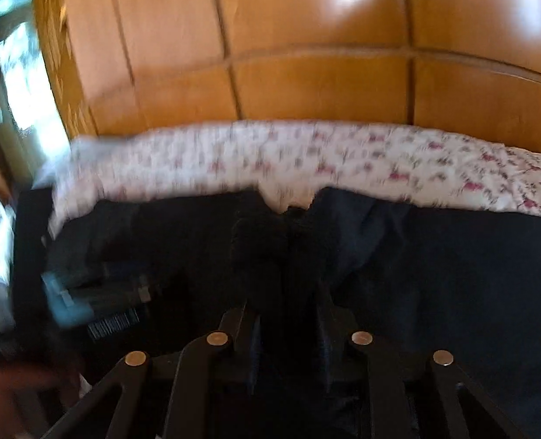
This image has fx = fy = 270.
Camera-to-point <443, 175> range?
0.301 m
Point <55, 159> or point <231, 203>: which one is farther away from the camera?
Point <55, 159>
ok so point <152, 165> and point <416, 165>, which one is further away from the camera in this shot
Point <152, 165>
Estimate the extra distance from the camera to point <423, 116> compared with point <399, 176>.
0.114 m
